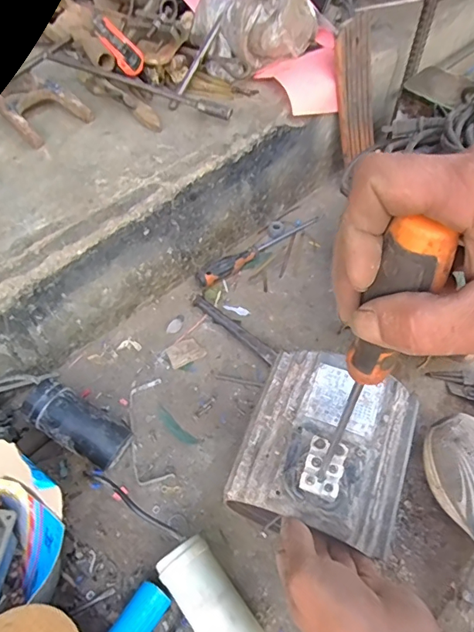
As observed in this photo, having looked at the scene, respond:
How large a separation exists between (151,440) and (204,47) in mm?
583

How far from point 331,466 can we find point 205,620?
21.1cm

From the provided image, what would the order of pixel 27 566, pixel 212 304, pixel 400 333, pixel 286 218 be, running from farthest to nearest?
pixel 286 218
pixel 212 304
pixel 27 566
pixel 400 333

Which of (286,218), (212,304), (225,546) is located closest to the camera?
(225,546)

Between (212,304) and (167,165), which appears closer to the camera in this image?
(167,165)

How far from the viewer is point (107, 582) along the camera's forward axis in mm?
491

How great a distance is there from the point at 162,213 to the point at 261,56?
329 mm

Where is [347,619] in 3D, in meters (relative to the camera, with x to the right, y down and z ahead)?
(0.067, 0.182, 0.268)

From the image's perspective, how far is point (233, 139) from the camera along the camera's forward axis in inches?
24.86

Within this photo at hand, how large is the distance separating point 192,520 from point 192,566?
7.1 cm

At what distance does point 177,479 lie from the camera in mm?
547

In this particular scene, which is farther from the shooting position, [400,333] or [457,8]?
[457,8]

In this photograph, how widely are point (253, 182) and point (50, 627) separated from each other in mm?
589

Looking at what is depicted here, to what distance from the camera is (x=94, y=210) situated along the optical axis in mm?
561

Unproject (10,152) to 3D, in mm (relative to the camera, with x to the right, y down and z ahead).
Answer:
(-313, -227, 629)

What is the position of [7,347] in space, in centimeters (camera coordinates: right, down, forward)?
(-27.5, 3.8, 54.3)

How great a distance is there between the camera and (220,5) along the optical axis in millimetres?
681

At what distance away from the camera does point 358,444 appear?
1.298 feet

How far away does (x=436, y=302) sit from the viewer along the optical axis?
17.8cm

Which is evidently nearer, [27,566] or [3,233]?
[27,566]

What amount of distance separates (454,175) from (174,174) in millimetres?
481

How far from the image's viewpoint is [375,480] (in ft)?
1.296

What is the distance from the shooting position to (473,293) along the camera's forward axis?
0.564 ft
